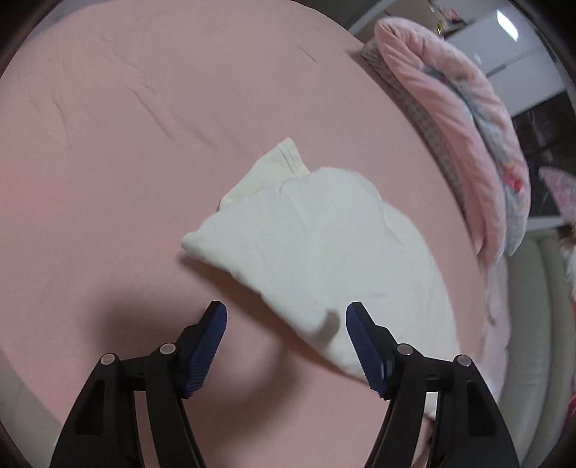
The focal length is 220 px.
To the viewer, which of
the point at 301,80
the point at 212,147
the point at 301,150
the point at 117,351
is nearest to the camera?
the point at 117,351

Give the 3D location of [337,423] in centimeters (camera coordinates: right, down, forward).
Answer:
(4.3, 14.6, 13.6)

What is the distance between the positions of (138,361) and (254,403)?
0.081 m

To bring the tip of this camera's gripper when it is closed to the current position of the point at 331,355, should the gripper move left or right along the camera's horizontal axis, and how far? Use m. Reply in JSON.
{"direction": "right", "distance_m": 0.032}

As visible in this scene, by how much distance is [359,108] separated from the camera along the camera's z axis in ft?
0.959

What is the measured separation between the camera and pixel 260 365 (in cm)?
12.4

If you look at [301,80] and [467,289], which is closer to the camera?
[301,80]

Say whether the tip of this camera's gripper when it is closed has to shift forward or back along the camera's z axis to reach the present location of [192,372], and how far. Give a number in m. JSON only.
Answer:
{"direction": "back", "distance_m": 0.064}

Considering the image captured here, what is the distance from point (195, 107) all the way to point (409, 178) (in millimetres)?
325

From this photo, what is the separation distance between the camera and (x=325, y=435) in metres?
0.127

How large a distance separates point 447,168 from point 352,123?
20.94 inches

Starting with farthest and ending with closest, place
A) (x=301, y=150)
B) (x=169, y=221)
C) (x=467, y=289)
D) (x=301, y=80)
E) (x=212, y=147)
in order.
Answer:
(x=467, y=289), (x=301, y=80), (x=301, y=150), (x=212, y=147), (x=169, y=221)

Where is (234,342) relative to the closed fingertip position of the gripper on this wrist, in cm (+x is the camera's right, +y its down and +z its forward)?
(-2.9, 2.2, -1.0)

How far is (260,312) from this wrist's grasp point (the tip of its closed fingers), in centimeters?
1.7

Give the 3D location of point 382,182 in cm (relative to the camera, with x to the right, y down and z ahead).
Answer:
(12.3, -8.0, 25.0)

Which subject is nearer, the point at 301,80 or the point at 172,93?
the point at 172,93

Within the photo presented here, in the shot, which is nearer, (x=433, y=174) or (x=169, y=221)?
(x=169, y=221)

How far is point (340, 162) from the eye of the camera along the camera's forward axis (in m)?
0.212

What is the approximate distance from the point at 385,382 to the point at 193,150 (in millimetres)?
168

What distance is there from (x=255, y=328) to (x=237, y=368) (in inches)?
1.09

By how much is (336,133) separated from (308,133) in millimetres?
50

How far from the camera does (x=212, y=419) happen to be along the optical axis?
0.097m

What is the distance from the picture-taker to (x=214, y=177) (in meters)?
0.138

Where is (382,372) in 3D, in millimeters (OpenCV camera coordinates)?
(36, 46, 65)

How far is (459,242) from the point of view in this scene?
0.407m

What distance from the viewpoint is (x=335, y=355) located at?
5.20 inches

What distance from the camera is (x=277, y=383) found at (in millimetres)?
125
